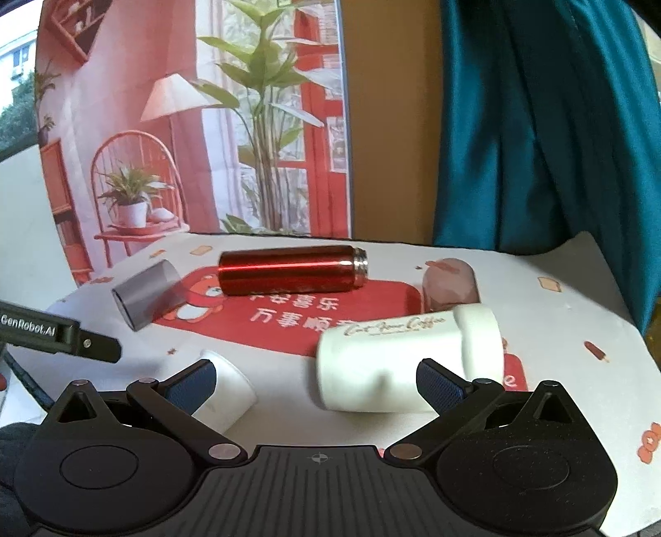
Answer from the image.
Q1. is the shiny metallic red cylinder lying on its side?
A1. Yes, it's on its side.

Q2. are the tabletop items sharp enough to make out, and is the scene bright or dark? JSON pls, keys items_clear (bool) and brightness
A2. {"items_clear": true, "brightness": "bright"}

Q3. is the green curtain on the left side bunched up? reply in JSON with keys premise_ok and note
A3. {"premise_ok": false, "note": "The teal curtain is on the right side, not the left; it hangs in loose folds."}

Q4. What depth does the camera see the spot at column 134, row 215 at? Use a full sentence.
A4. The depth of the spot at column 134, row 215 is 35.7 inches.

